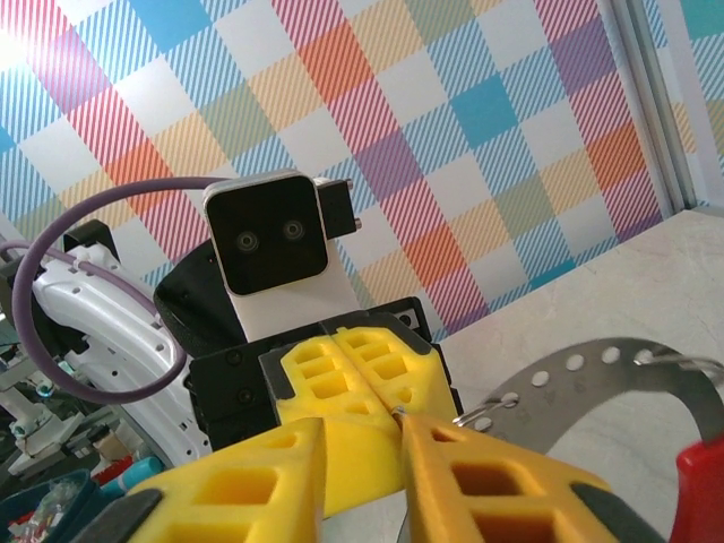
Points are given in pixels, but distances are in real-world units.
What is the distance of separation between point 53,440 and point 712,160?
1.58m

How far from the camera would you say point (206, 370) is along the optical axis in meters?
0.16

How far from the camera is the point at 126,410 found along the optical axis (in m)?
0.44

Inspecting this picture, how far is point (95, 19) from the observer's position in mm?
625

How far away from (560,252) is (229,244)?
75.4cm

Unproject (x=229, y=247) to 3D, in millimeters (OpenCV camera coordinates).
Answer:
(-47, -10, 165)

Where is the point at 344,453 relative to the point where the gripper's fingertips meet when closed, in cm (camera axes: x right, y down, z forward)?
(-0.4, 0.8, 1.4)

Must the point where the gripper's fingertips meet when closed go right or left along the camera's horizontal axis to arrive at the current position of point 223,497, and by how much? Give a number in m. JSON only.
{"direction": "left", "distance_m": 0.023}

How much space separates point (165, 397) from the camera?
427 mm

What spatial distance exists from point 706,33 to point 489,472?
765mm

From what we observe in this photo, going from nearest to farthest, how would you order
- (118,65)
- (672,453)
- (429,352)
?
1. (429,352)
2. (672,453)
3. (118,65)

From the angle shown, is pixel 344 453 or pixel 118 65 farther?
pixel 118 65

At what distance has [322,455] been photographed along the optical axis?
8.8 centimetres

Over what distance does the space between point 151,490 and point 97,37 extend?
75.8 centimetres

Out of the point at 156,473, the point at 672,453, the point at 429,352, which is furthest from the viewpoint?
the point at 156,473

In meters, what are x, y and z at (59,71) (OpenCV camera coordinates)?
(-0.433, -0.293, 0.641)

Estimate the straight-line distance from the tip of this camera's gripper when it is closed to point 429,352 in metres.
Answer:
0.05

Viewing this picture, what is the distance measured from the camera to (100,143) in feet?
2.21

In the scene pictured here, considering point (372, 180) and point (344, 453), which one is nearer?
point (344, 453)

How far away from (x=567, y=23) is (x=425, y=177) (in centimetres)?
31.4

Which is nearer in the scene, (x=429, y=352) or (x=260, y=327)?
(x=429, y=352)

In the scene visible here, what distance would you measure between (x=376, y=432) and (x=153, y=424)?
1.343 ft

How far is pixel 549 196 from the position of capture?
0.76 m

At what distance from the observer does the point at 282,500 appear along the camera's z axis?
6.1cm

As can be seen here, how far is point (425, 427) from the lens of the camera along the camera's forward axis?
8.3 cm

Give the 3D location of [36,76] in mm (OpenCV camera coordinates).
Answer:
(-465, -286, 641)

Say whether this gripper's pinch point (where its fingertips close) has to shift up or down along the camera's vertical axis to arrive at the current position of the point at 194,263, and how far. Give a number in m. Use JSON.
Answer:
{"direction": "up", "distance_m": 0.040}
